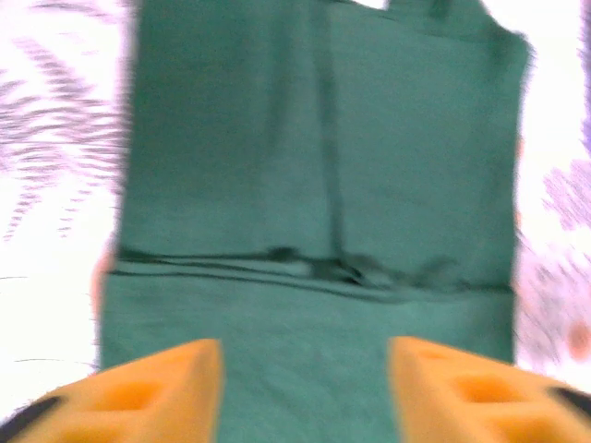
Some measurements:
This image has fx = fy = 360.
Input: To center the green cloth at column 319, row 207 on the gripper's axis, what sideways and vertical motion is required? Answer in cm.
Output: Right by 1.1 cm, down by 2.1 cm.
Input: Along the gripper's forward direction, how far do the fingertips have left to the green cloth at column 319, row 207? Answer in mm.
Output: ~144 mm.
